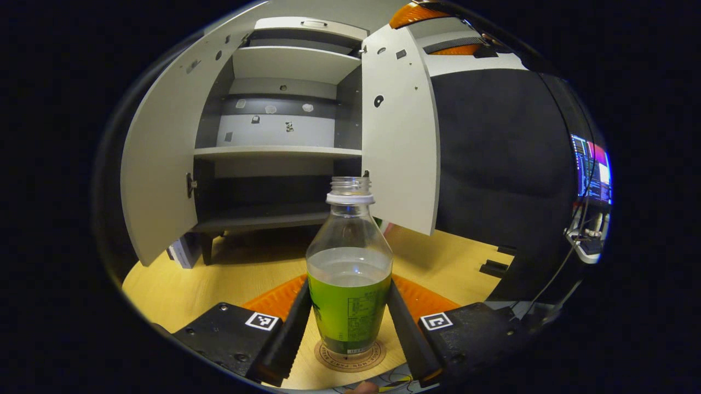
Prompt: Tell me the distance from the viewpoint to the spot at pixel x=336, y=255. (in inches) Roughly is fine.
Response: 4 inches

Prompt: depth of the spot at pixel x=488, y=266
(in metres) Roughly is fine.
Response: 0.34 metres

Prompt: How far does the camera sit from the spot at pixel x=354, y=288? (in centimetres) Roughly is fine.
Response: 9 centimetres

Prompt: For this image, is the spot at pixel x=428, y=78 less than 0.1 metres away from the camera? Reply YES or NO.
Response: NO

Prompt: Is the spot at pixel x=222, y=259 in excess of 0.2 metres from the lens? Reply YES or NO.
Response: YES

